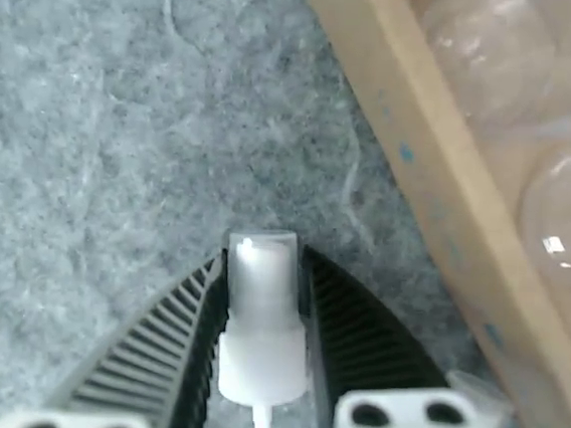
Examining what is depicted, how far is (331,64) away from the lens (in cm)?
13.2

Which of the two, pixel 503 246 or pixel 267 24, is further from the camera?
pixel 267 24

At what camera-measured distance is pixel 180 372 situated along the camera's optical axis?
88 millimetres

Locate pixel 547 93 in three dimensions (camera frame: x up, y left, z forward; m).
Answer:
(0.032, -0.069, 0.121)

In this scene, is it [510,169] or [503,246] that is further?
[510,169]

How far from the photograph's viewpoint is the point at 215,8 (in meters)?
0.13

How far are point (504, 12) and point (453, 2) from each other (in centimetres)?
1.3

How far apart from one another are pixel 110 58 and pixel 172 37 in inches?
0.77

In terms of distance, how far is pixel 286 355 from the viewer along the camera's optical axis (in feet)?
0.41

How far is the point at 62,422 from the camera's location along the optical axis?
72 mm

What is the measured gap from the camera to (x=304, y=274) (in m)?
0.13

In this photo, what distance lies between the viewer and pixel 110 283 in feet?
0.46

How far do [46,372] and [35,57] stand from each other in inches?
3.77

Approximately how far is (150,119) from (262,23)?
0.141 feet

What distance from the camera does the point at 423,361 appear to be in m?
0.09

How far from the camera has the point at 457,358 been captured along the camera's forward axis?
138mm

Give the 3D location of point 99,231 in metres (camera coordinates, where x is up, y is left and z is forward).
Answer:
(-0.005, 0.057, 0.138)

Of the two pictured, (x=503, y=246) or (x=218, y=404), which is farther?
(x=218, y=404)

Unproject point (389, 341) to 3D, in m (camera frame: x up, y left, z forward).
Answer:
(-0.027, -0.022, 0.097)

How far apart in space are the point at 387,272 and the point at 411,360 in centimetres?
4.6
